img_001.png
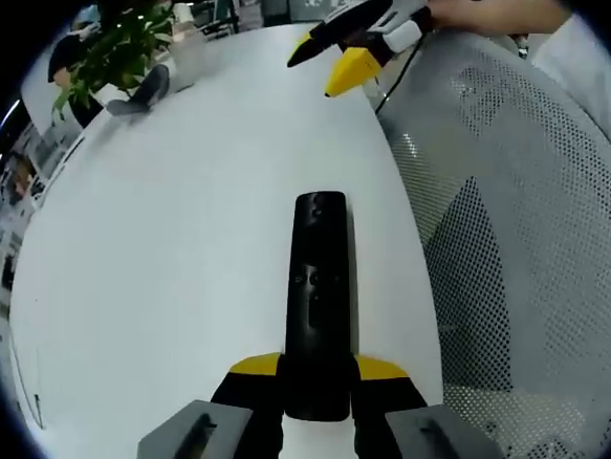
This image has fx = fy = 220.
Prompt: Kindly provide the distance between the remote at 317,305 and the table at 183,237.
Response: Around 131 mm.

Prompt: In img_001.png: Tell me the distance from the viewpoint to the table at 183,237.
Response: Around 171 mm.

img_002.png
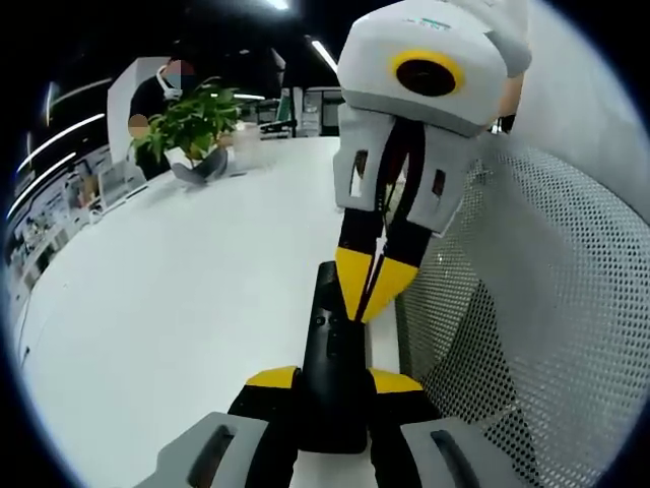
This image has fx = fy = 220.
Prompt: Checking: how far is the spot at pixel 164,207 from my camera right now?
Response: Around 374 mm.

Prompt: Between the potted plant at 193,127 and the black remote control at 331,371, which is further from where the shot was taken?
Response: The potted plant.

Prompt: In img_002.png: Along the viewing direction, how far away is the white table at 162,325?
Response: Around 143 mm.

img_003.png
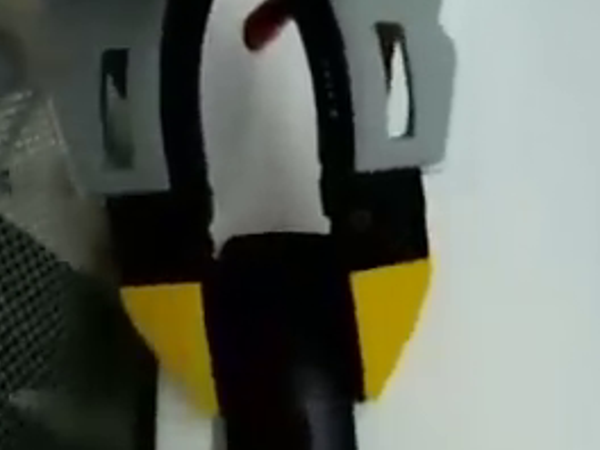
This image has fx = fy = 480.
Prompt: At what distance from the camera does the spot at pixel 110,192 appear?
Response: Around 101 mm.

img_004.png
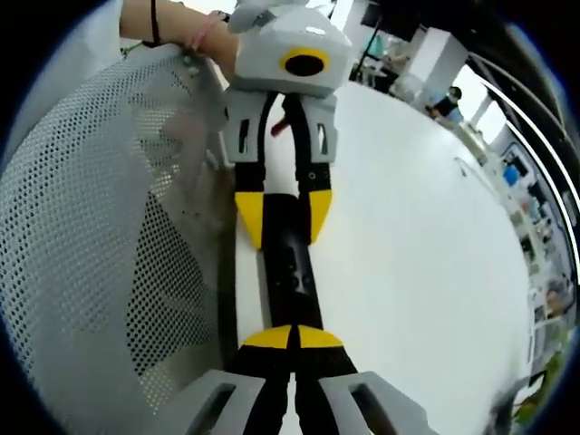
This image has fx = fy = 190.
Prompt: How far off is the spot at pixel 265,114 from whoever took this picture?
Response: Around 126 mm.

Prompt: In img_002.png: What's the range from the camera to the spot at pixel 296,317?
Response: Around 162 mm.

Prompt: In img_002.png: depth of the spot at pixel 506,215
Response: Around 128 mm.

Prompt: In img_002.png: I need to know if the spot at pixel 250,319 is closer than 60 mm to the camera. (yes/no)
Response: No.

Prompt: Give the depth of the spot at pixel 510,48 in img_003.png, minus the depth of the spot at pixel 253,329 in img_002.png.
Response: 61 mm.

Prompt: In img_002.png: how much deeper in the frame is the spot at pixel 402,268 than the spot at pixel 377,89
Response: Around 39 mm.

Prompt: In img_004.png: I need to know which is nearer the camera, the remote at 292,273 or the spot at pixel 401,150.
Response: The remote at 292,273.

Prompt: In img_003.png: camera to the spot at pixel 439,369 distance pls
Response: Around 145 mm.

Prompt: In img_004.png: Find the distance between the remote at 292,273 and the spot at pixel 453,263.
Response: Around 252 mm.

